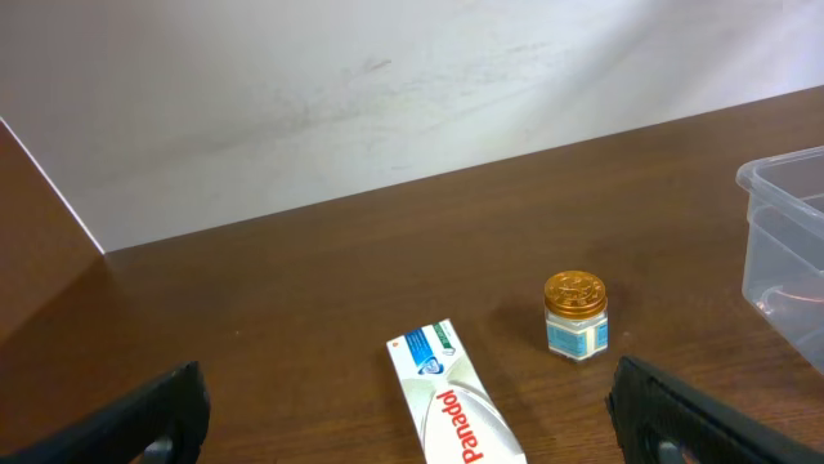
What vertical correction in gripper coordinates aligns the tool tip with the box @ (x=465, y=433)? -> Down by 5.2 inches.
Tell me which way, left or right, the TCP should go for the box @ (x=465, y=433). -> Right.
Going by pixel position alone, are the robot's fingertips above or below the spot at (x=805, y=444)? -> Above.
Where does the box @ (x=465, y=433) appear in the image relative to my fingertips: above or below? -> Below.
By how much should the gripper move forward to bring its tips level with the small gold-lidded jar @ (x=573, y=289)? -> About 6.4 inches.
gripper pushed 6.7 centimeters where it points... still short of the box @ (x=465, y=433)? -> Yes.
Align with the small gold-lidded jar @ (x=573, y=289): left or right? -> Right.
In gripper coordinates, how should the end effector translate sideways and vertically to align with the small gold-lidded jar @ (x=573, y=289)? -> Right by 4.2 inches, down by 3.3 inches.
